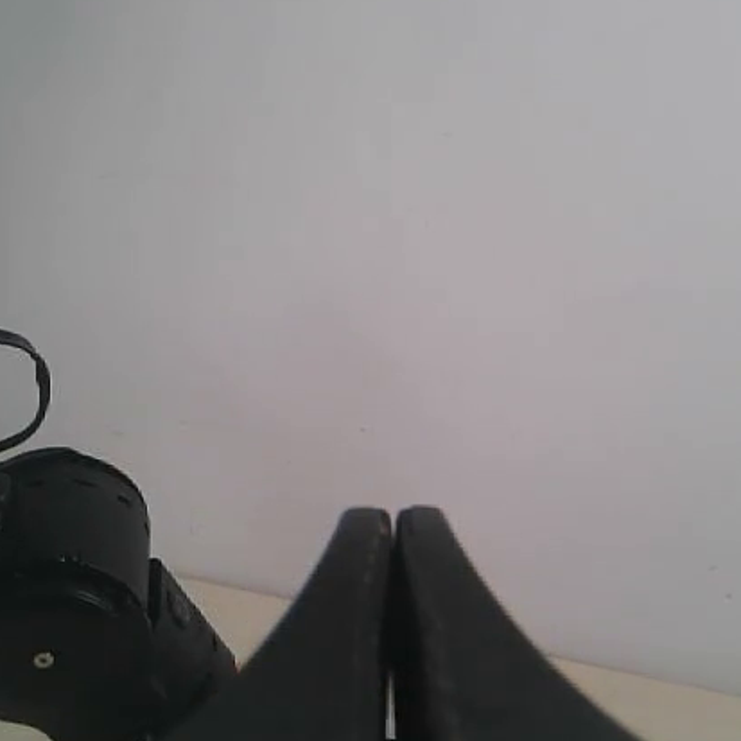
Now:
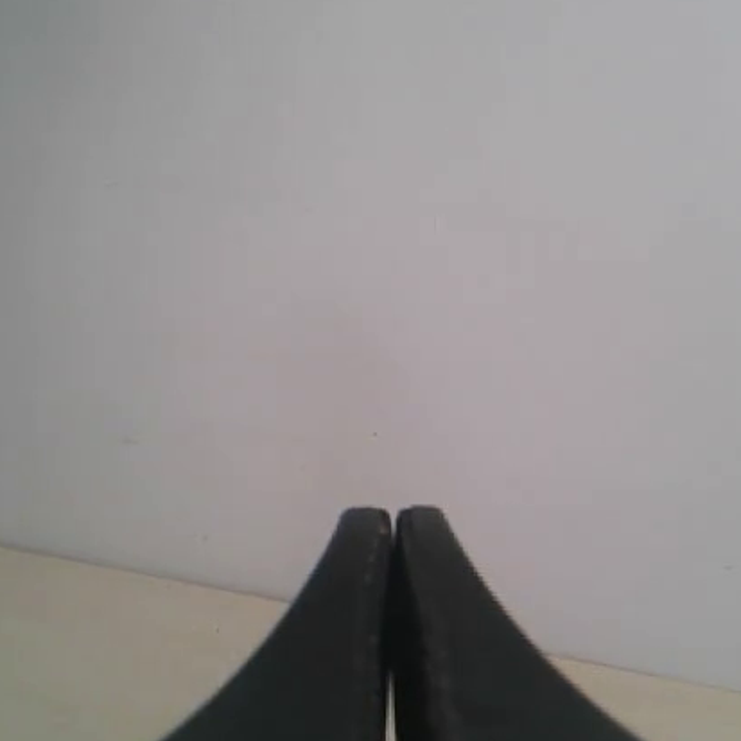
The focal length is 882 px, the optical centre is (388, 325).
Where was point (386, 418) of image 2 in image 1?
[379, 416]
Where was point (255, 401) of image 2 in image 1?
[248, 396]
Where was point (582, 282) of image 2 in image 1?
[576, 282]
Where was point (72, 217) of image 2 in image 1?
[66, 210]
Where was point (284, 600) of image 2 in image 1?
[281, 596]
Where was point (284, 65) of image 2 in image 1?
[281, 60]
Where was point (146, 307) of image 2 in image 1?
[139, 301]
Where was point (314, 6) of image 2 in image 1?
[313, 1]
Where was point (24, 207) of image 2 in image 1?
[18, 198]
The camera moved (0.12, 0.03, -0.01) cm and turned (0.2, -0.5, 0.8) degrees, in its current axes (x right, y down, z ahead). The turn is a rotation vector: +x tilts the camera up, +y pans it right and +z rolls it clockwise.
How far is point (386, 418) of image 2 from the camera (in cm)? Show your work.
Match in image 1: (379, 416)
Lens distortion: small
Without the rotation = (379, 416) rotated by (-0.2, 0.5, -0.8) degrees = (388, 419)
Disparity in x = 388 - 386 = 2 px, too small to triangulate
Estimated depth ≈ 71.6 cm
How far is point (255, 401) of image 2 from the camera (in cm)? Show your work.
Match in image 1: (248, 396)
Lens distortion: small
Without the rotation = (248, 396) rotated by (-0.2, 0.5, -0.8) degrees = (257, 401)
Disparity in x = 257 - 255 = 2 px, too small to triangulate
Estimated depth ≈ 74.5 cm
